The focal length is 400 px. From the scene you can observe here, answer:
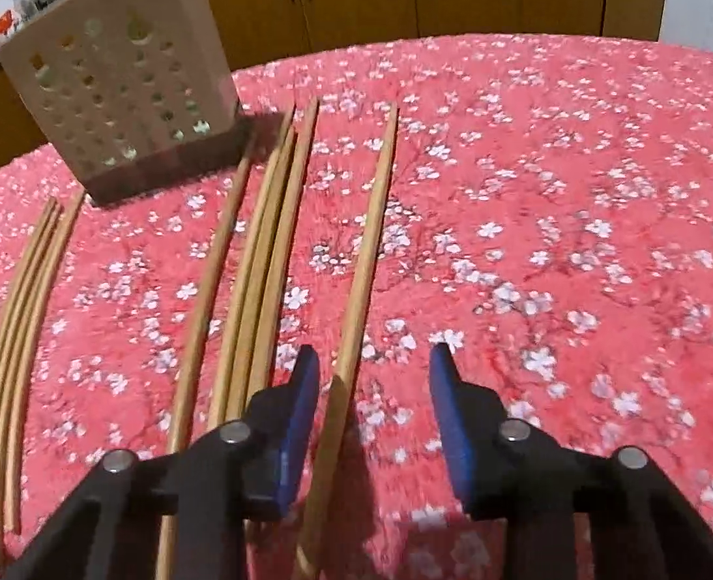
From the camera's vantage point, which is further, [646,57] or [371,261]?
[646,57]

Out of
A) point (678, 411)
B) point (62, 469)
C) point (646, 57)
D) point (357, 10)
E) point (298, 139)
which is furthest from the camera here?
point (357, 10)

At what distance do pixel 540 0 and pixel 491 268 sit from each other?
1.51 m

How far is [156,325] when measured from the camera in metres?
0.17

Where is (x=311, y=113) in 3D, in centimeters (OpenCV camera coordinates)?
(-3.1, -11.9, 25.3)

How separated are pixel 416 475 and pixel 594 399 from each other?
0.226 ft

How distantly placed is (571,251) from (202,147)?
0.22 m

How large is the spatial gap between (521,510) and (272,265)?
144 mm

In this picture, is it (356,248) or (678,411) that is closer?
(678,411)

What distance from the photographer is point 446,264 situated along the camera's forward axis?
16.8cm

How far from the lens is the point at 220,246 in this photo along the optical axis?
0.627 ft

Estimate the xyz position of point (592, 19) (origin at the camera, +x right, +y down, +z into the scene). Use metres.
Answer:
(0.935, -1.059, 1.111)

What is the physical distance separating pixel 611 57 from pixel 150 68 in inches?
15.02

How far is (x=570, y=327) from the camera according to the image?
5.54 inches

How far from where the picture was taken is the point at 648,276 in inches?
5.70

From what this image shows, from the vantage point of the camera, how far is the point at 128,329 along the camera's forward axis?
175 millimetres

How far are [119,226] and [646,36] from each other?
2.00 metres

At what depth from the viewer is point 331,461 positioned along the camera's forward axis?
0.419 ft

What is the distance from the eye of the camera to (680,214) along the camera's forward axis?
0.16 metres

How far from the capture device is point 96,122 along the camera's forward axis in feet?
0.64

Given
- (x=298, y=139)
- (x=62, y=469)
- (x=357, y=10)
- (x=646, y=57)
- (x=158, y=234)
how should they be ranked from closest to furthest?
(x=62, y=469)
(x=158, y=234)
(x=298, y=139)
(x=646, y=57)
(x=357, y=10)

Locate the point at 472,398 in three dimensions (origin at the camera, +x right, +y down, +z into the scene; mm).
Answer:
(28, 27, 93)

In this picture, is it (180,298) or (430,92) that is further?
(430,92)
